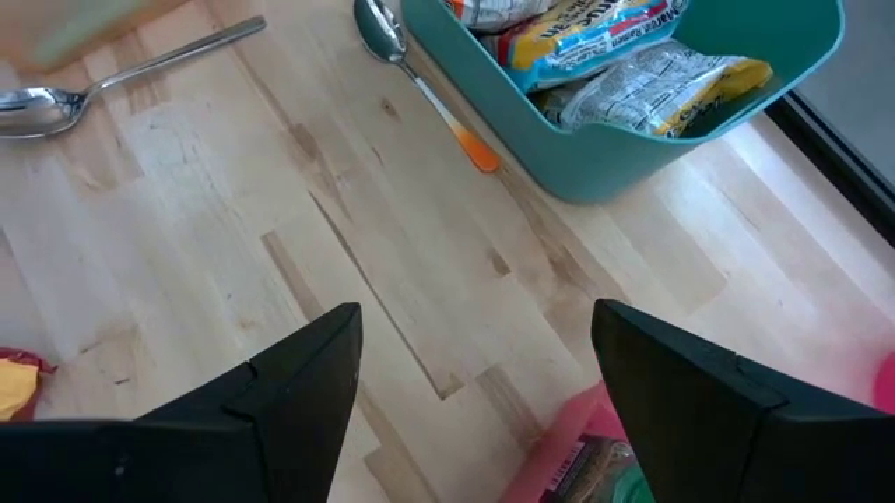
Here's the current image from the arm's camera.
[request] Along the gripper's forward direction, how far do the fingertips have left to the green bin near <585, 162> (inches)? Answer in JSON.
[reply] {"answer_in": 6.8}
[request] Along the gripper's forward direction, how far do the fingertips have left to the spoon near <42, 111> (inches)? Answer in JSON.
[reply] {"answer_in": 8.7}
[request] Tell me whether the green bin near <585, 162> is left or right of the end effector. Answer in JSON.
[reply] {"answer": "right"}
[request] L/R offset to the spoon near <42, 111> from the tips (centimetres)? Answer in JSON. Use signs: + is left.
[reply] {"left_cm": 28.2}
